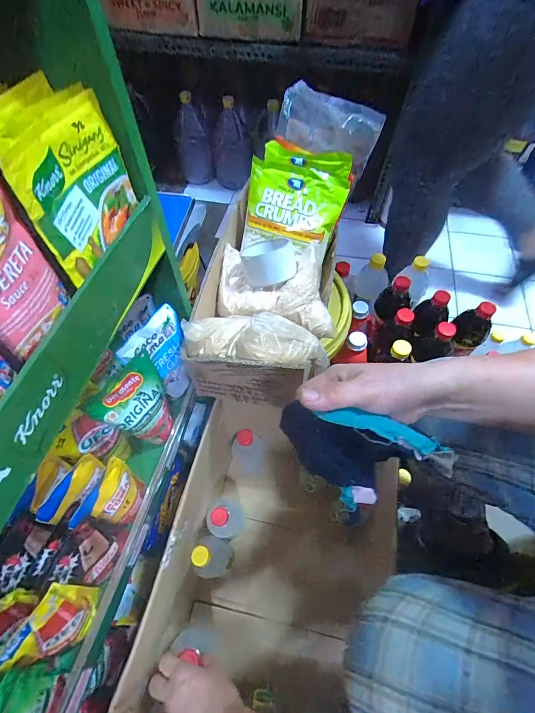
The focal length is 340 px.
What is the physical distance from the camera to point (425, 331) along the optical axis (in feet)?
2.318

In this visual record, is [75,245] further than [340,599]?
No

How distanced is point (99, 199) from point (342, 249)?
38.89 inches

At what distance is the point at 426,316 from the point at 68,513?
0.680 m

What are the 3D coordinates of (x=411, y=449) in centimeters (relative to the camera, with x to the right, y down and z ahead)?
(11.5, 7.4, 27.2)

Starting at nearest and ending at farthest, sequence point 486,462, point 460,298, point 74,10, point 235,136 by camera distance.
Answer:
point 74,10
point 486,462
point 460,298
point 235,136

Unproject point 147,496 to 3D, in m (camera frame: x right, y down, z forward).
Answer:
(-0.165, 0.192, 0.465)

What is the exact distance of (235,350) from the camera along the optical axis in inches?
17.89

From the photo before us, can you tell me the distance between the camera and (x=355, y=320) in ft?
2.363

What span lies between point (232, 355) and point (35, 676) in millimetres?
374

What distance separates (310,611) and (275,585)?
7.7 cm

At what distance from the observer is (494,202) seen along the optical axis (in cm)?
88.9

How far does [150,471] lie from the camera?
1.715 feet

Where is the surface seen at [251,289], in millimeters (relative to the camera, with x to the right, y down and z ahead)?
(-24, -104, 526)

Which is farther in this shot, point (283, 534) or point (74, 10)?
point (283, 534)

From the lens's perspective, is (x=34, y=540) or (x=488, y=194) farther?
(x=488, y=194)

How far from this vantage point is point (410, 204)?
2.402 ft

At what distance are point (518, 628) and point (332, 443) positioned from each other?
19.8cm

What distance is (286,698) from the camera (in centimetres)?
56.9

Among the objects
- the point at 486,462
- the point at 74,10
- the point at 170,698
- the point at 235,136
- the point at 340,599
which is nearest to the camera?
the point at 74,10

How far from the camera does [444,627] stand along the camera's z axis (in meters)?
0.253

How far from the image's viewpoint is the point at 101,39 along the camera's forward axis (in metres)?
0.235

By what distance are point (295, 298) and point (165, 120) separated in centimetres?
123.2
